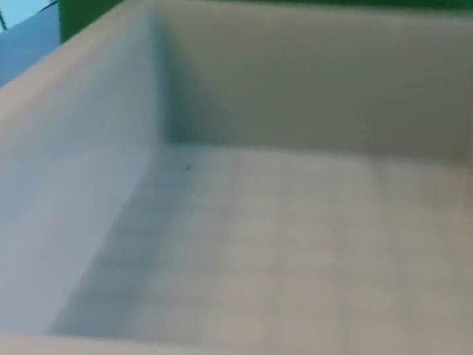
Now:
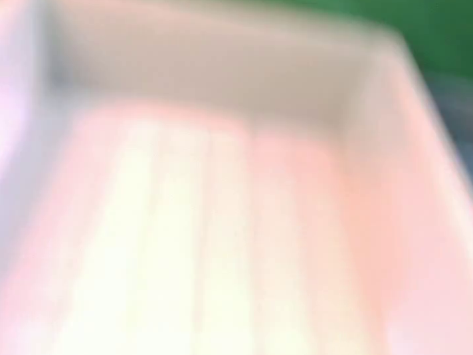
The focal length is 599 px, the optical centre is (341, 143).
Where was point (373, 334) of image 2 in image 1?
out of view
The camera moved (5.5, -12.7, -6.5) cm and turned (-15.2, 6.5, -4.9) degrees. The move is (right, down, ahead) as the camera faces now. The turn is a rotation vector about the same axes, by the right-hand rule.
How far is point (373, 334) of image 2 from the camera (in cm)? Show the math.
In image 1: out of view, so can't triangulate
Depth ~ 49.4 cm
